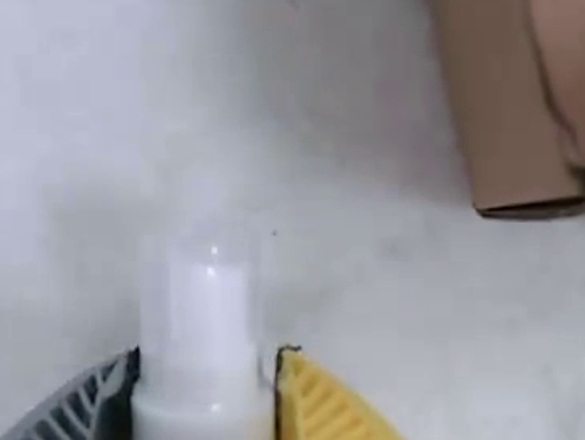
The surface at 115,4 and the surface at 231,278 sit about 0.065 meters from each other.
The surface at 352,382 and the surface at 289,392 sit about 0.026 meters from each other.
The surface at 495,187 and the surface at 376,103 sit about 0.030 meters from each other.
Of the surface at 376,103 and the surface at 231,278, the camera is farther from the surface at 376,103.
